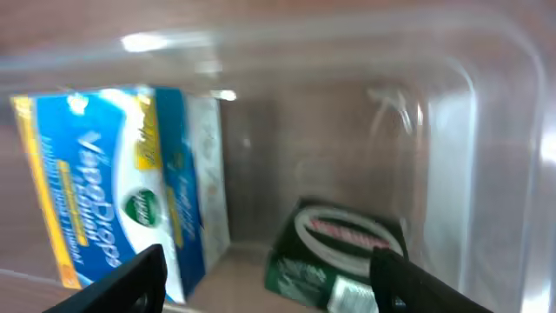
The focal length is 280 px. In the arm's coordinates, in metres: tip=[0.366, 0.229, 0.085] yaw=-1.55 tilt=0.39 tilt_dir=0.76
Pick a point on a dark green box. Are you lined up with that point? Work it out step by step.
Dark green box: at (343, 256)
Spot straight below the gripper: (315, 188)
Error right in the image ≈ 0.022 m
Error up in the image ≈ -0.015 m
Image right, in the arm's axes = (cos(yaw), sin(yaw)) = (cos(-1.55), sin(-1.55)) = (0.021, -1.000)
Image up, in the arm's axes = (-sin(yaw), cos(yaw)) = (1.000, 0.021)
Move = error right × image right + error up × image up = 0.022 × (0.021, -1.000) + (-0.015) × (1.000, 0.021) = (-0.015, -0.022) m
Target = tip + move = (0.366, 0.229) + (-0.015, -0.022) = (0.351, 0.207) m
Distance to move = √((-0.015)² + (-0.022)²) = 0.027 m
Lined up (within 0.02 m)? 0.027 ≥ 0.02, so no
